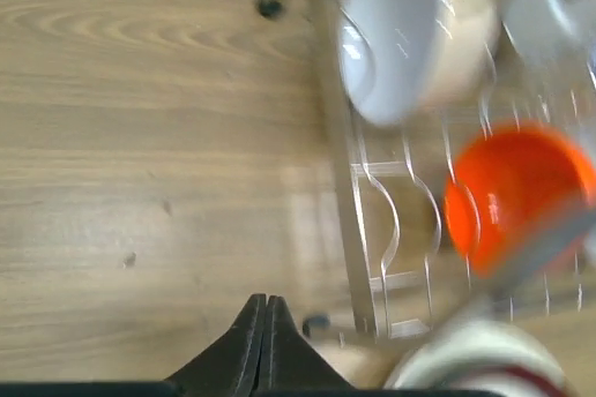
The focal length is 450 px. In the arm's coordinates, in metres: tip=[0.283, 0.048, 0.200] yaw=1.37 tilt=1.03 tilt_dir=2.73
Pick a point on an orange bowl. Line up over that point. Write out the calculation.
Orange bowl: at (516, 173)
Where the gripper would land: (192, 304)
Gap right in the picture ≈ 0.221 m
Gap up in the picture ≈ 0.094 m
Picture right, in the arm's axes = (cos(yaw), sin(yaw)) = (cos(1.37), sin(1.37)) = (0.199, 0.980)
Picture up, in the arm's axes = (-sin(yaw), cos(yaw)) = (-0.980, 0.199)
Move = gap right * picture right + gap up * picture up = 0.221 * (0.199, 0.980) + 0.094 * (-0.980, 0.199) = (-0.048, 0.235) m
Target = tip + move = (0.283, 0.048) + (-0.048, 0.235) = (0.235, 0.283) m
Length of the move = sqrt((-0.048)^2 + 0.235^2) = 0.240 m
Already lined up (within 0.02 m)? 0.240 >= 0.02, so no
